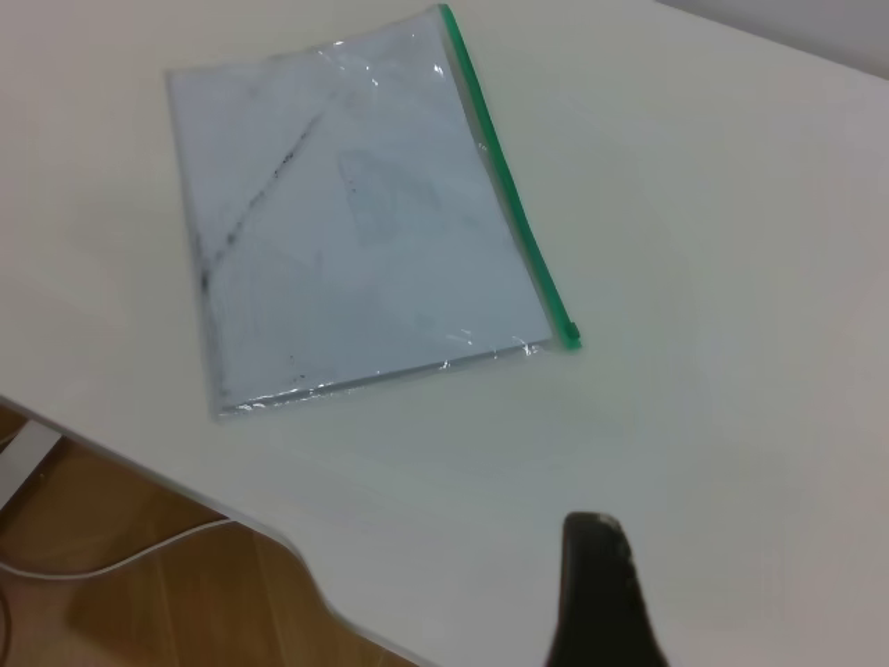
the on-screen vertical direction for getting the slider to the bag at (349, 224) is up
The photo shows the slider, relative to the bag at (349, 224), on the right.
